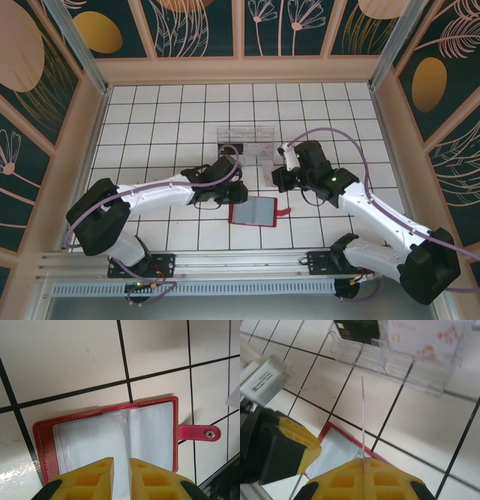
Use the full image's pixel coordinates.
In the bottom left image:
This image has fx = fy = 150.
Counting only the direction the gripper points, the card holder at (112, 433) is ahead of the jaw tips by 5 centimeters.
